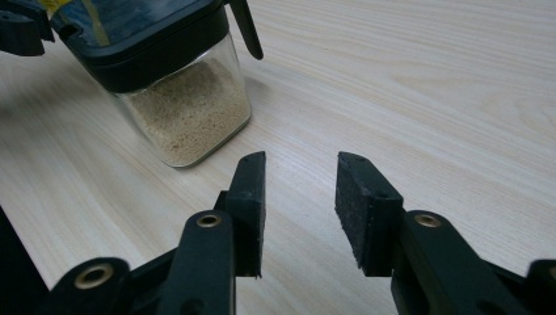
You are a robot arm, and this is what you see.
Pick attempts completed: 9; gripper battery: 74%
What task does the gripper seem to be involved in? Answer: Handling a container of granules
Of the point at (234, 192) and the point at (471, 205), which lies nearer to the camera? Answer: the point at (234, 192)
At what distance from the camera does the jar at (177, 92) appear, in inches? Answer: approx. 5.8 in
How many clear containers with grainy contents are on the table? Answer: One
Can you tell how far the point at (476, 223) is from the camera, in inches? Answer: approx. 5.6 in
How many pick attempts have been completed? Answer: 9 pick attempts have been completed.
depth of the point at (506, 272)
(in inches) Answer: approx. 2.5 in
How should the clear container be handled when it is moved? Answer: Keep it upright and grip firmly
